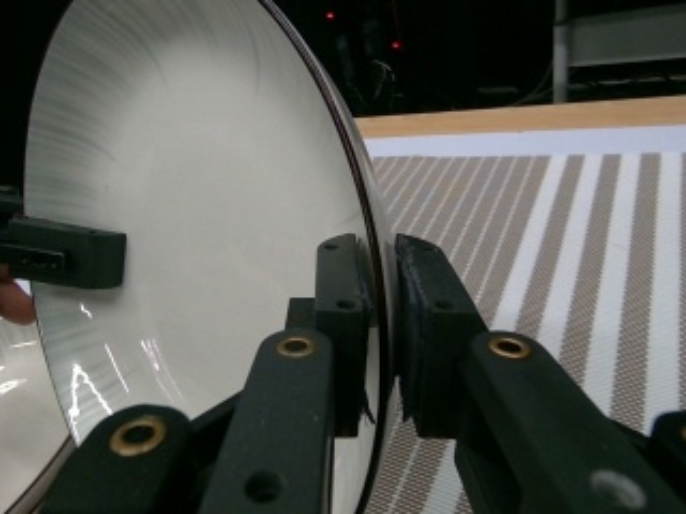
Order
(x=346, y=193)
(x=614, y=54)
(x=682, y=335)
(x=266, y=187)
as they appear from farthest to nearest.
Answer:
(x=614, y=54)
(x=682, y=335)
(x=266, y=187)
(x=346, y=193)

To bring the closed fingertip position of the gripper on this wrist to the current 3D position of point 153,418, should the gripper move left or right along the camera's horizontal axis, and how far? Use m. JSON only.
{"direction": "left", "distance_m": 0.030}

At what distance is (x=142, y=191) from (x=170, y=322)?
0.051m

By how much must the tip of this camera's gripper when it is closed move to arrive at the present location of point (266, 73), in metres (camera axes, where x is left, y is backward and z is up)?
(0.026, -0.007, 0.054)

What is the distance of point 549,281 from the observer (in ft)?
0.820

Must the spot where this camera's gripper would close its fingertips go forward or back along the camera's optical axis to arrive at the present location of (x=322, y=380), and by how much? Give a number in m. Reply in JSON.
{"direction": "back", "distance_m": 0.051}

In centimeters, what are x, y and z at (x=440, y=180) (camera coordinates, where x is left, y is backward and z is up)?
(-7.5, -36.3, 5.9)

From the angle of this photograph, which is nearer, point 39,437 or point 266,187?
point 266,187

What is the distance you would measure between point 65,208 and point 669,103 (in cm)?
44.9

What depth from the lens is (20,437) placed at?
0.854ft

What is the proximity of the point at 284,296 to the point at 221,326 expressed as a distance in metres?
0.035

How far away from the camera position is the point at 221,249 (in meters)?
0.160

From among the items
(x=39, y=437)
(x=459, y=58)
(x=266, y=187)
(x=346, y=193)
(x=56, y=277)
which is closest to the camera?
(x=346, y=193)

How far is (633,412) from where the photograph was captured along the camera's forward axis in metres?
0.185

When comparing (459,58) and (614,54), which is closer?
(614,54)

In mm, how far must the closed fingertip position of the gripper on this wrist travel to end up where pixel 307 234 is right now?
27

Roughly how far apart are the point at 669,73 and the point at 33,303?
1.753 m

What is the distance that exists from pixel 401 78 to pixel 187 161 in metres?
1.869

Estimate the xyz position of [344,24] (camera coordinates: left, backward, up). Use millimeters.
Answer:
(-3, -1691, 847)

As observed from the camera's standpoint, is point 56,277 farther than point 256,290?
Yes

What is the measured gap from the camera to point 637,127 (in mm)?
341

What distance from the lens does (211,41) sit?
12.8 centimetres

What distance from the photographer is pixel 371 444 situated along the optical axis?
90 millimetres

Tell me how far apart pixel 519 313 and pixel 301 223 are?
0.502 feet

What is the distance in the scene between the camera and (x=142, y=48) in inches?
5.81

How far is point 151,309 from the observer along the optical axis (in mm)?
180

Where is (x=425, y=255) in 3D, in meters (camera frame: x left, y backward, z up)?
(-0.017, -0.095, 0.000)
